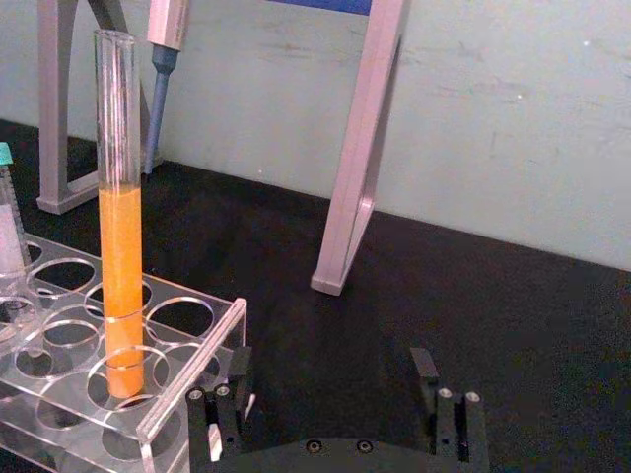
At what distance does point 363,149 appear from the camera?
283mm

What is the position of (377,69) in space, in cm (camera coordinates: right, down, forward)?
(4.4, -11.5, 26.6)

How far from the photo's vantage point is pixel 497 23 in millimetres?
352

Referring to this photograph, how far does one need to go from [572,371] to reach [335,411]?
184 millimetres

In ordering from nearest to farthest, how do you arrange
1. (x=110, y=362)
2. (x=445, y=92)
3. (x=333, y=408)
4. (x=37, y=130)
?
(x=110, y=362) → (x=333, y=408) → (x=445, y=92) → (x=37, y=130)

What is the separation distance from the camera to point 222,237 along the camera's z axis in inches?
14.78

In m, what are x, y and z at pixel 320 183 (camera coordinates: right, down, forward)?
(0.009, -0.066, 0.480)

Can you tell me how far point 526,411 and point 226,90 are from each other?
427mm

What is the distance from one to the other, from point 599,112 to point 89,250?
1.583 feet

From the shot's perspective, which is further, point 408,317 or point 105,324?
point 408,317

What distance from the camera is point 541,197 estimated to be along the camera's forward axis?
41.3 cm

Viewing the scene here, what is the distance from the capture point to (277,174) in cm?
49.0

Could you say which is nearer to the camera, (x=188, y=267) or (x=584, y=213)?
(x=188, y=267)

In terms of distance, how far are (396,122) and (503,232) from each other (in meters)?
0.175

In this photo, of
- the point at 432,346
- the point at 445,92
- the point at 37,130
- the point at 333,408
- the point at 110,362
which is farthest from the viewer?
the point at 37,130

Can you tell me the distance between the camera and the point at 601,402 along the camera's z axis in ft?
0.862

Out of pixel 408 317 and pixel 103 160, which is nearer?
pixel 103 160

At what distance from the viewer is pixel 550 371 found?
0.923 feet

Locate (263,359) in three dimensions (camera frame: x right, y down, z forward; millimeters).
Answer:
(-33, 82, 259)

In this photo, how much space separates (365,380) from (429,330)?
0.076 metres

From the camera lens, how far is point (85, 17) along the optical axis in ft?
1.519

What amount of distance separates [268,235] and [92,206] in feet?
0.602

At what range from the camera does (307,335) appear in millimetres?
282
